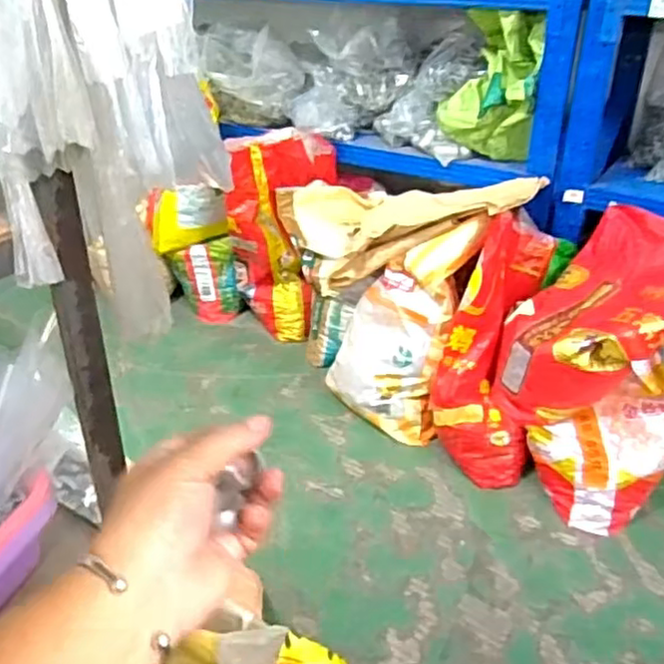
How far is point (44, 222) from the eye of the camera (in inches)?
19.57

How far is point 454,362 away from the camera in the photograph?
1.57 meters

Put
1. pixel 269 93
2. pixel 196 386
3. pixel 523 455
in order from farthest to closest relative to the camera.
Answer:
pixel 269 93, pixel 196 386, pixel 523 455

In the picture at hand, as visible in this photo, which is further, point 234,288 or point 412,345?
point 234,288

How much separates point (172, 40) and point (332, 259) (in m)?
1.52

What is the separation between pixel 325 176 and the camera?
80.03 inches

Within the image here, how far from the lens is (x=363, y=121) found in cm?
203.7

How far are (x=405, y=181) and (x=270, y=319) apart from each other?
1.991ft

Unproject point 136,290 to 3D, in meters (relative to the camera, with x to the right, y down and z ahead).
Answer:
(-0.156, -0.033, 0.544)

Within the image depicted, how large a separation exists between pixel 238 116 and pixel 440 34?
0.69 meters

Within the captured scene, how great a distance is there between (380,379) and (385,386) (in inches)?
0.84

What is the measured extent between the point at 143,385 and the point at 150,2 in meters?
1.54

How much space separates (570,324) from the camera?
1.50m

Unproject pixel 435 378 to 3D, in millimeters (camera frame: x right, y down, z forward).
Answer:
(244, 110, 1610)

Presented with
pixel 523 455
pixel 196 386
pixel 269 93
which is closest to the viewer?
pixel 523 455

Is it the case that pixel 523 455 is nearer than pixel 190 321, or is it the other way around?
pixel 523 455

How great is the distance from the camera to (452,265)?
159.3cm

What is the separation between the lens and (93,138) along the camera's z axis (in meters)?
0.45

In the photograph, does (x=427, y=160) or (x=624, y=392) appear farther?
(x=427, y=160)

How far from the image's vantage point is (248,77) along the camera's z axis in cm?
211.5

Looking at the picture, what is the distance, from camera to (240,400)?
1872 mm

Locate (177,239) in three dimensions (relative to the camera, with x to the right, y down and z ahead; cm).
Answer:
(-48.5, -29.1, 214.8)

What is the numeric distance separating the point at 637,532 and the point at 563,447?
224 mm
